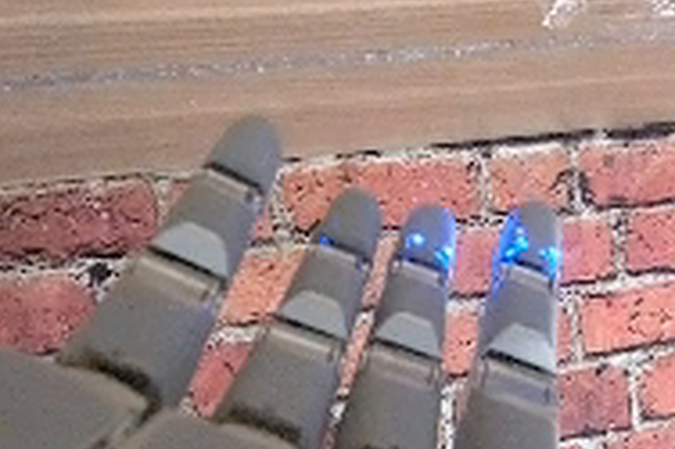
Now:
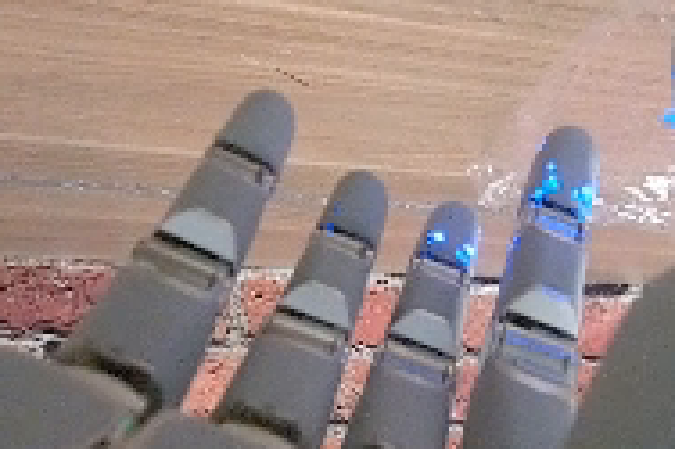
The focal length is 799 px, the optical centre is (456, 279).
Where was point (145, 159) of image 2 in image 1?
[178, 29]
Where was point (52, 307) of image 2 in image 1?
[89, 229]
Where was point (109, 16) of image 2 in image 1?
out of view
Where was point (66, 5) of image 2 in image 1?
out of view
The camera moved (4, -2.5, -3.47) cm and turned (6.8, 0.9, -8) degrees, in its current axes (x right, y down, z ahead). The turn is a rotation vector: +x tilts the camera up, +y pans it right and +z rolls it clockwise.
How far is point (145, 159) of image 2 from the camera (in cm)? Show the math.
Match in image 1: (178, 29)
Lens distortion: small, but non-square pixels can throw off triangulation
Depth ≈ 44.7 cm
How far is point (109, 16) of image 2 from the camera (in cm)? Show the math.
Match in image 1: out of view, so can't triangulate
Depth ≈ 28.7 cm
